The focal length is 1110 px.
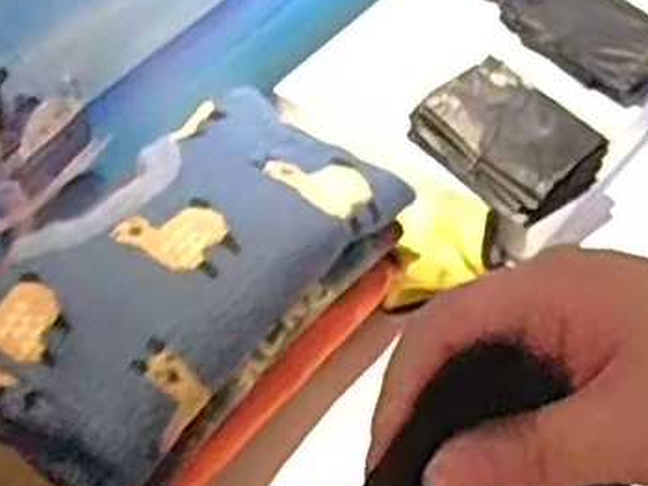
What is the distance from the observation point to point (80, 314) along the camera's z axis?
2.543 feet

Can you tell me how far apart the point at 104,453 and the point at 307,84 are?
0.465 meters

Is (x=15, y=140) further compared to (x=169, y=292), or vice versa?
(x=15, y=140)

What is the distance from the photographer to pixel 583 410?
0.288 m

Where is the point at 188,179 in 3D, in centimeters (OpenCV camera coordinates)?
(-10.2, -4.8, 83.9)

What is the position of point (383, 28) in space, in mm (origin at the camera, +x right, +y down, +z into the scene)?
(60, -216, 1117)

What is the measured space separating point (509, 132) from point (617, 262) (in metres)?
0.677

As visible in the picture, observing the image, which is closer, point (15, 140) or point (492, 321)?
point (492, 321)

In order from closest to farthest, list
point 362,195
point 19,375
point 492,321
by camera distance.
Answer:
point 492,321
point 19,375
point 362,195

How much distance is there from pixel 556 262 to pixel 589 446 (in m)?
0.051

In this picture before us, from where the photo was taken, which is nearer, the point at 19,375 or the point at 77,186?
the point at 19,375

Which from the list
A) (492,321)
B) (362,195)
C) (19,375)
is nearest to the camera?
(492,321)

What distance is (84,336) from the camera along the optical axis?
0.765 m

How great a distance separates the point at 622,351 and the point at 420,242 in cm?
66.5

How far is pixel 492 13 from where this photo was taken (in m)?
1.101

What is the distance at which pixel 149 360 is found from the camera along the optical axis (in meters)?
0.742

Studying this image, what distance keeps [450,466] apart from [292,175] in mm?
569

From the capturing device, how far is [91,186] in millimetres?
1000

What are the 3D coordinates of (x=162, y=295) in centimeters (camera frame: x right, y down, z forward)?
(-11.2, 3.7, 77.3)

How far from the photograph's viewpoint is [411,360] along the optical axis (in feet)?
0.964

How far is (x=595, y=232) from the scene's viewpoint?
3.347ft

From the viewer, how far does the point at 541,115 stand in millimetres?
983

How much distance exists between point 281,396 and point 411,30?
427 mm
